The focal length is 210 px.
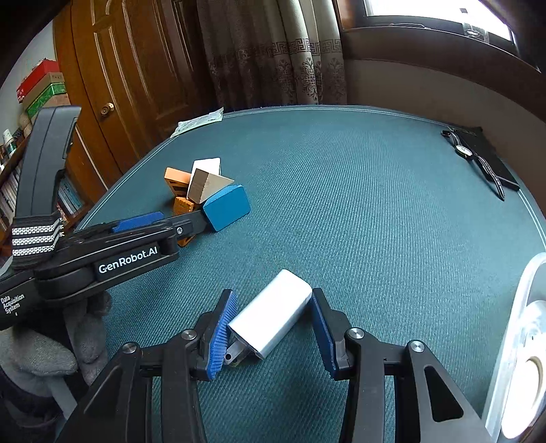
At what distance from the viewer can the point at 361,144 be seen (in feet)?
0.81

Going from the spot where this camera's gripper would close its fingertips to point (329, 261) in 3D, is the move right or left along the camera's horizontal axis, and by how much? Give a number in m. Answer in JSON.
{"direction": "right", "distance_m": 0.038}

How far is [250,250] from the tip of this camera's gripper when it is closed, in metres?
0.05

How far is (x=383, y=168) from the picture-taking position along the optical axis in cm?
20.4

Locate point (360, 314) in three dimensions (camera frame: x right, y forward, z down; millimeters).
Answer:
(52, 114, 45)

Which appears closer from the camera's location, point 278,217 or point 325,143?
point 278,217

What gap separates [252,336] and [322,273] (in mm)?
70

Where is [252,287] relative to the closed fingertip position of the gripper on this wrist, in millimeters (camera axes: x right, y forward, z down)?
(-16, 13, -3)

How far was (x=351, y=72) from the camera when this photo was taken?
18.84 inches

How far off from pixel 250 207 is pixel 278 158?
94 millimetres

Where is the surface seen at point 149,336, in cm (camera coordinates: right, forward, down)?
(-9.5, 12.7, 7.4)

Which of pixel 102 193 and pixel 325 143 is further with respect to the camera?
pixel 102 193

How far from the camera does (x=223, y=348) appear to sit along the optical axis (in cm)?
8.5

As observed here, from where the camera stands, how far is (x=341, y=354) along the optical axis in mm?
66

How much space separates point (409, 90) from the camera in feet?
1.18

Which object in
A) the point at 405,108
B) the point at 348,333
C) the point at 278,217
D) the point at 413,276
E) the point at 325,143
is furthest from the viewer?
the point at 405,108

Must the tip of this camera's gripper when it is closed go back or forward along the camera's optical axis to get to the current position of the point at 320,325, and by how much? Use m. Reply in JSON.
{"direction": "back", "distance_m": 0.043}

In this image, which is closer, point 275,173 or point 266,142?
point 275,173

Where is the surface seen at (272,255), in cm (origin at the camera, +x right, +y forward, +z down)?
(-0.1, 15.7, 1.2)

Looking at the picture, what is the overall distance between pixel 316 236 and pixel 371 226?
0.151 ft

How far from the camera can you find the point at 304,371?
0.326 feet

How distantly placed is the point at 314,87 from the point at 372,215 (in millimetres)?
579

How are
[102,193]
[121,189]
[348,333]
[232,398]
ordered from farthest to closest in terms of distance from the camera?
[102,193] → [121,189] → [232,398] → [348,333]

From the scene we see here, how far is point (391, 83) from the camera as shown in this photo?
0.39 metres

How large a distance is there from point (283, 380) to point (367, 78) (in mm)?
720

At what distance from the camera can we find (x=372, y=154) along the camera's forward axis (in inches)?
8.95

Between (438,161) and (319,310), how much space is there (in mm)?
261
